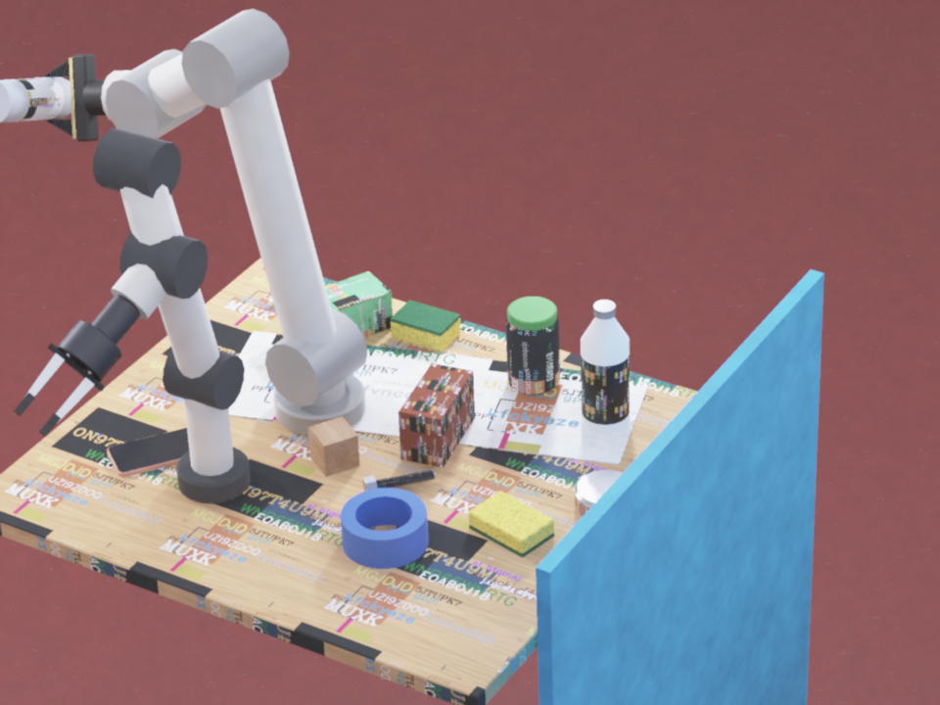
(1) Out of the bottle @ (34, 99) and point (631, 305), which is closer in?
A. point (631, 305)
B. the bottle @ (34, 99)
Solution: B.
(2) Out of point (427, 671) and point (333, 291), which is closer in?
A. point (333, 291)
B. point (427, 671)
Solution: B.
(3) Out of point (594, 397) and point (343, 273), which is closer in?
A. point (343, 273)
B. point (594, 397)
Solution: B.
